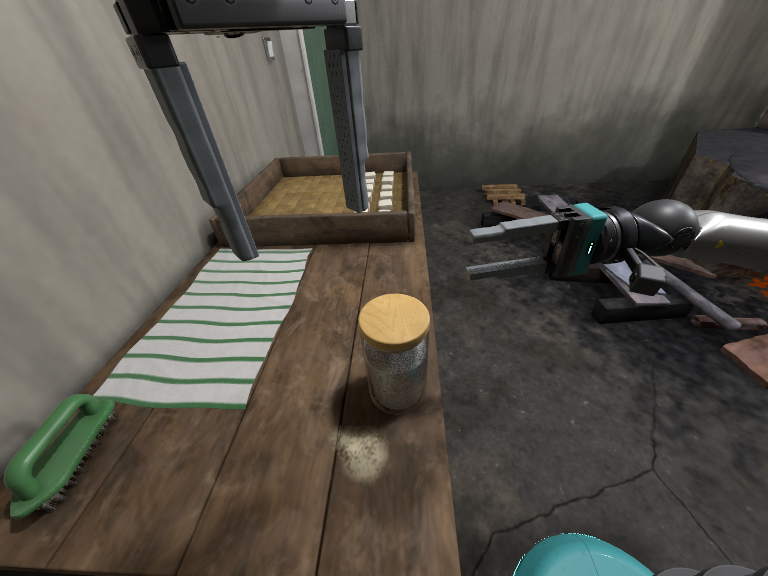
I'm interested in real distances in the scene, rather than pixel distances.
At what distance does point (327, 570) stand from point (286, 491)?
10.7cm

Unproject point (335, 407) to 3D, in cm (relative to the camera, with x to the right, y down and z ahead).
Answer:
(-8.3, 20.3, 51.4)

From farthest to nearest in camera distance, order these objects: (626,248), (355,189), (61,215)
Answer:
(61,215) > (626,248) > (355,189)

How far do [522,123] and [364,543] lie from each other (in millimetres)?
3290

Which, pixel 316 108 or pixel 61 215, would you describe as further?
pixel 316 108

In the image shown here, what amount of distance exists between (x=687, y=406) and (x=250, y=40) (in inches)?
92.86

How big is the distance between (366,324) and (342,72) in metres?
0.294

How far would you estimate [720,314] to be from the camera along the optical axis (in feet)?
4.648

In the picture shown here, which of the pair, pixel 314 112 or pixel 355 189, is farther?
pixel 314 112

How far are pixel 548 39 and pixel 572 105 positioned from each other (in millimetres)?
577

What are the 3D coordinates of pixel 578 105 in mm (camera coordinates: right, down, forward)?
(1718, -1612, 2672)

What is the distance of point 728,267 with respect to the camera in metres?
1.800

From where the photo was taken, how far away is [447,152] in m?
2.970

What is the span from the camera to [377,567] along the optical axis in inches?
13.96

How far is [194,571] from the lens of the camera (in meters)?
0.361

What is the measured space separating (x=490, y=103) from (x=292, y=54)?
1.848 metres

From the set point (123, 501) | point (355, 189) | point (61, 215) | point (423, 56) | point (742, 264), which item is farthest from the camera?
point (423, 56)

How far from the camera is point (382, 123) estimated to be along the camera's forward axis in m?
2.836

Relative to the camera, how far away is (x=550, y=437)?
1184mm

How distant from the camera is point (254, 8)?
0.424ft

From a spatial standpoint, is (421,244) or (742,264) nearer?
(742,264)

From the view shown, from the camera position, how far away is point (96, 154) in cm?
62.2

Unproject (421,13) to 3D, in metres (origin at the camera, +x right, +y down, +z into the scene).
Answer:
(0.290, -2.126, 2.342)
